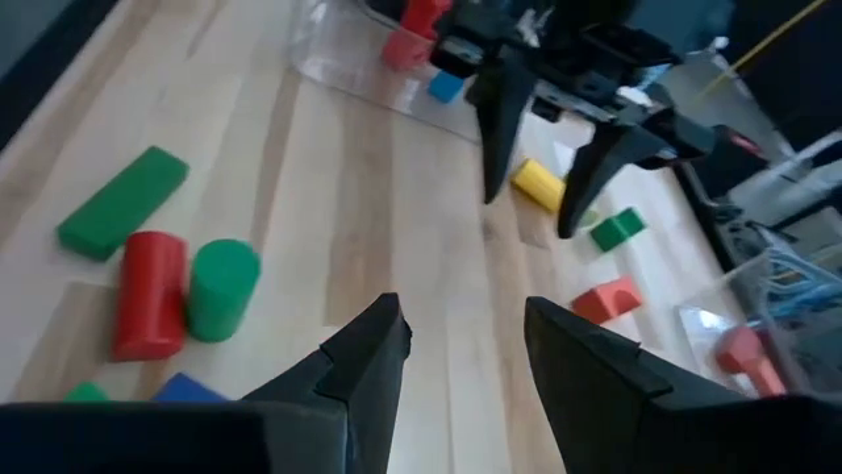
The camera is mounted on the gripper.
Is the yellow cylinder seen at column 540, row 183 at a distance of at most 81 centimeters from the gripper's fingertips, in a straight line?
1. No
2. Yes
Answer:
2
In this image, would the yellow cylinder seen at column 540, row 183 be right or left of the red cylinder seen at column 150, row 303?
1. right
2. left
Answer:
1
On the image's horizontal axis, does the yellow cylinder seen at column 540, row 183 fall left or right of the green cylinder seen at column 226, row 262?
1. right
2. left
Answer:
1
